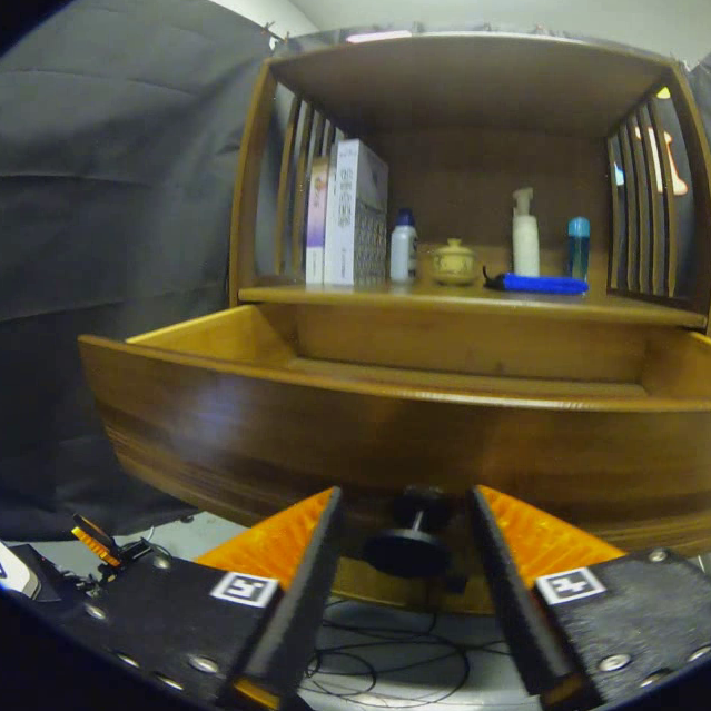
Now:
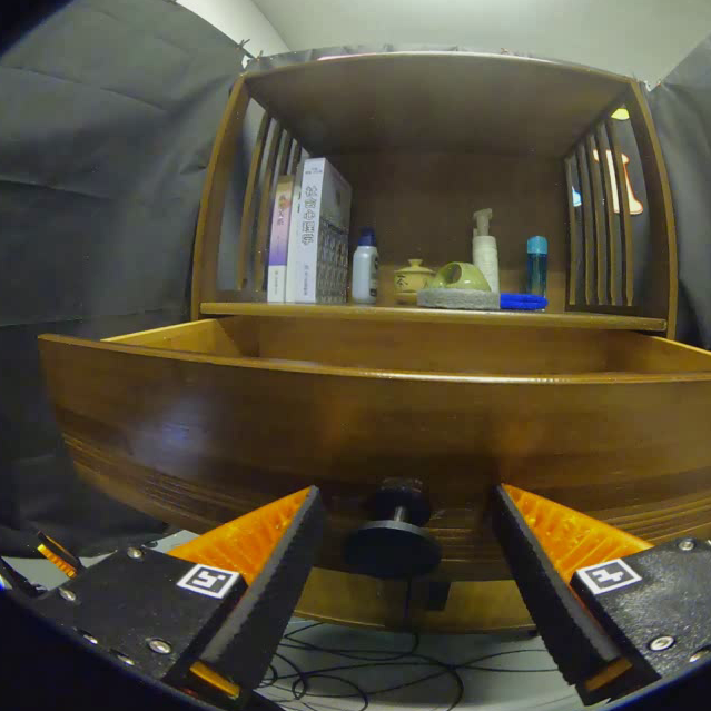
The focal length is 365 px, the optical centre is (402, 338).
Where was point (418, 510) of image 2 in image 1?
[438, 515]
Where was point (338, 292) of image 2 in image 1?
[377, 272]
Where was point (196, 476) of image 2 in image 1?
[230, 472]
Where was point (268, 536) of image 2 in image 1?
[295, 540]
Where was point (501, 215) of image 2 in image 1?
[542, 194]
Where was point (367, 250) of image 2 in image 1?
[405, 231]
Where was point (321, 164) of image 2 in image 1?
[355, 146]
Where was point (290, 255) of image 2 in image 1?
[328, 237]
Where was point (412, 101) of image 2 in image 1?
[445, 80]
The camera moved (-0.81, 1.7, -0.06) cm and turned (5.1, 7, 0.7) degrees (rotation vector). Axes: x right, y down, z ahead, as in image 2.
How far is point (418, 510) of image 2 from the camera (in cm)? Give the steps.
Match in image 1: (438, 515)
Lens distortion: too large to triangulate
Depth ≈ 13.8 cm
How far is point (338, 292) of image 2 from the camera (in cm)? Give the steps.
Match in image 1: (377, 272)
Lens distortion: too large to triangulate
Depth ≈ 60.6 cm
